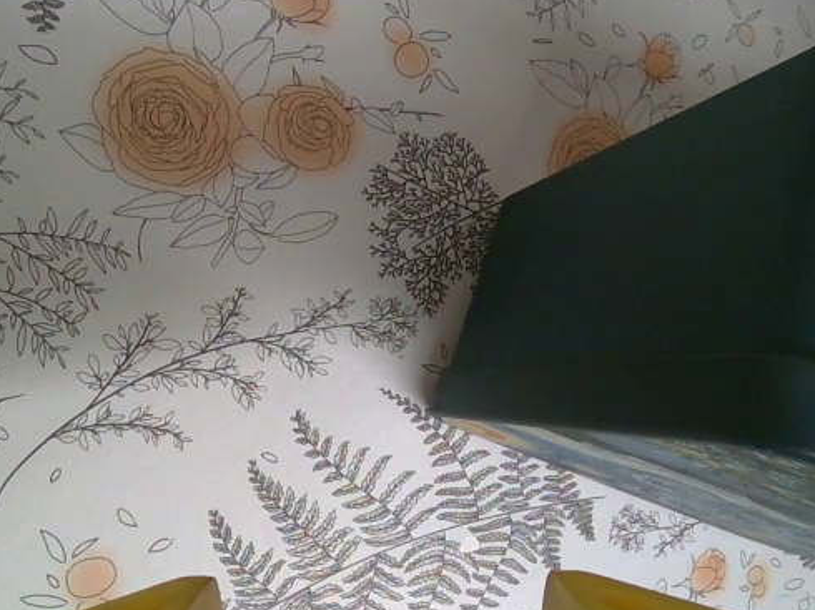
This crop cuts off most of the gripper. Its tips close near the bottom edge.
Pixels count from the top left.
How far forward until the jaws are level with the dark blue box at pixel (682, 283)? Answer: It's 4.7 cm.
Work out how much the end effector should move sideways and vertically to point at the dark blue box at pixel (682, 283). Answer: The offset is 5.7 cm right and 3.3 cm up.
